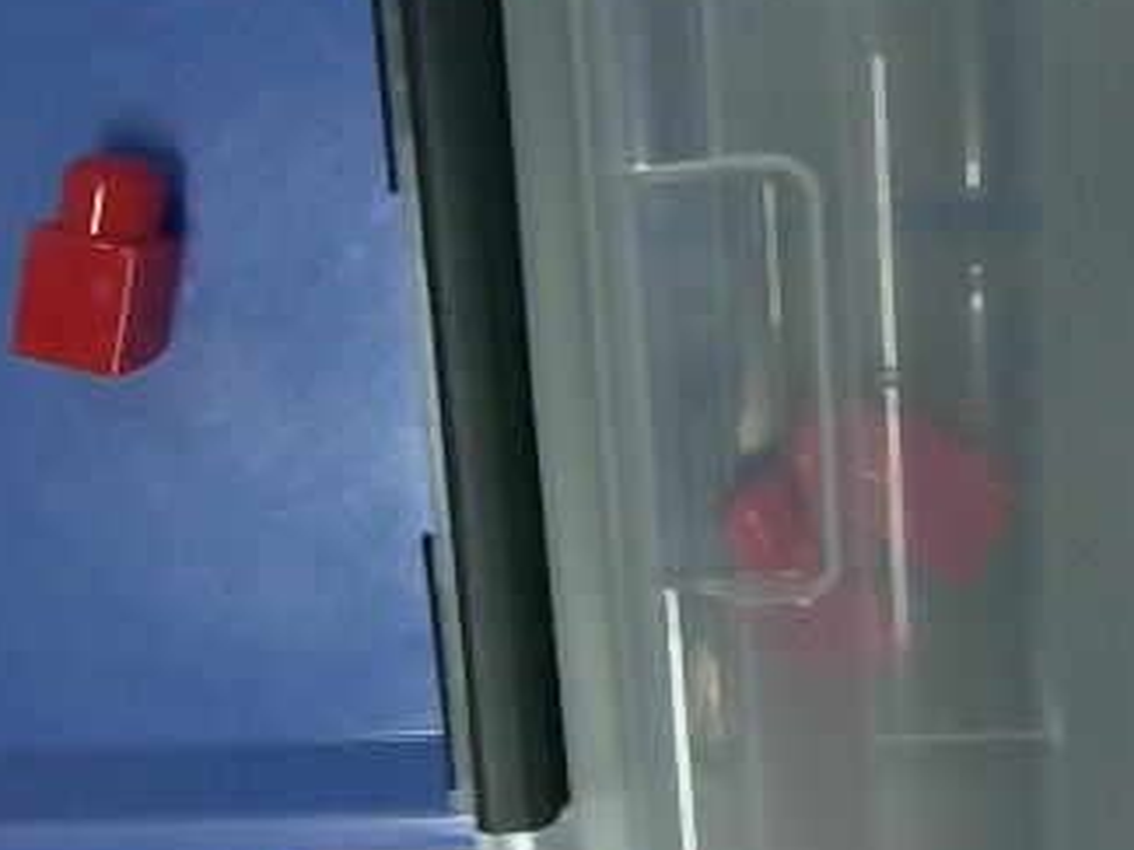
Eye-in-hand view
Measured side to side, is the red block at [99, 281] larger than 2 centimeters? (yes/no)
yes
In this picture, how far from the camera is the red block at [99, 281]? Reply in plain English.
The estimated depth of the red block at [99, 281] from the camera is 43.8 centimeters.
